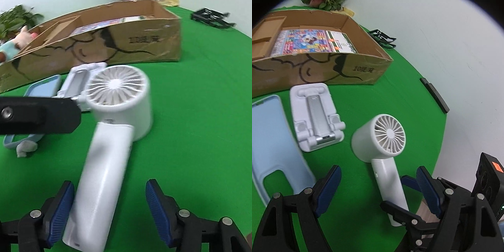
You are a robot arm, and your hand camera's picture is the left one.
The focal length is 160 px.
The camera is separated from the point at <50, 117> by 0.067 metres.
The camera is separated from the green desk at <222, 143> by 0.132 metres.
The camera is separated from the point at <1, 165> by 0.151 metres.
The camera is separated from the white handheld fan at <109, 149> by 0.110 metres.
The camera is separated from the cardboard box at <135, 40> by 0.200 metres.
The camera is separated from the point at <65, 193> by 0.084 metres.
